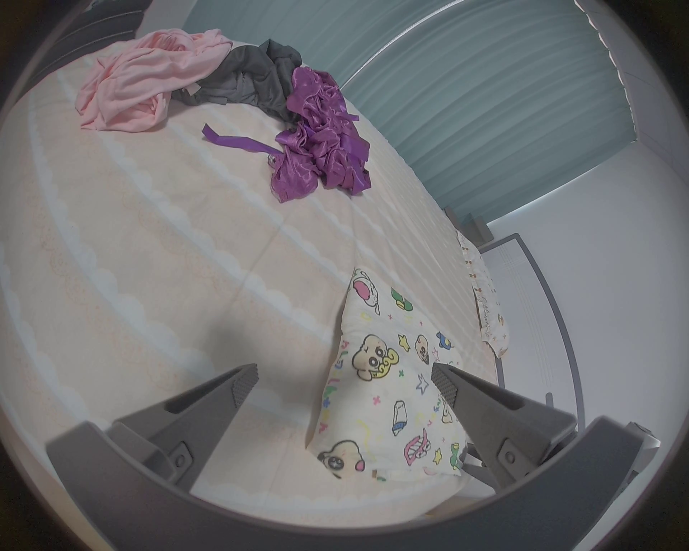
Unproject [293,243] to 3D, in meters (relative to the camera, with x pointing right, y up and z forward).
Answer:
(-0.055, 0.035, 0.197)

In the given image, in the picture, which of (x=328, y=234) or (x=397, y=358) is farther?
(x=328, y=234)

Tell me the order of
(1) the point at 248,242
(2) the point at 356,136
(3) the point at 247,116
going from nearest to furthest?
(1) the point at 248,242, (3) the point at 247,116, (2) the point at 356,136

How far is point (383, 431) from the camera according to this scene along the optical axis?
12.2 centimetres

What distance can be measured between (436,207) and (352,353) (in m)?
1.169

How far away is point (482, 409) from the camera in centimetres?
4.8

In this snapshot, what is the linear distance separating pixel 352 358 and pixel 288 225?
0.154 metres

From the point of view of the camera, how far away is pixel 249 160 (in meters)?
0.193

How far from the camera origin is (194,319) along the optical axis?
0.108 meters

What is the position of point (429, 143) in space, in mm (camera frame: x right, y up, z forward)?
(626, 965, 1103)

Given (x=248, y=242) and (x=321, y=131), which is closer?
(x=248, y=242)

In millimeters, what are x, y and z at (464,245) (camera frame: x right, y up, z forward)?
(760, 188, 1039)

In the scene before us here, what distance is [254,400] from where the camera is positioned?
111 mm

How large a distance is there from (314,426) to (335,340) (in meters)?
0.084

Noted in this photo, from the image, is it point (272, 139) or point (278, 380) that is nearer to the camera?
point (278, 380)

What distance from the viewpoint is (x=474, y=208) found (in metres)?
1.404

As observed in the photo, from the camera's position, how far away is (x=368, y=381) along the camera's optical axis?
0.437ft

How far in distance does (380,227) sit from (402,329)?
8.32 inches

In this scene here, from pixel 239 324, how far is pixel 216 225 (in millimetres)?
89

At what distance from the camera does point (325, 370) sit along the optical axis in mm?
163

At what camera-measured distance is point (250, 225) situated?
16.7cm

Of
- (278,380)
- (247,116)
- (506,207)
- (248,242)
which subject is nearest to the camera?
(278,380)

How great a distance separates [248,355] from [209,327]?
0.036 m
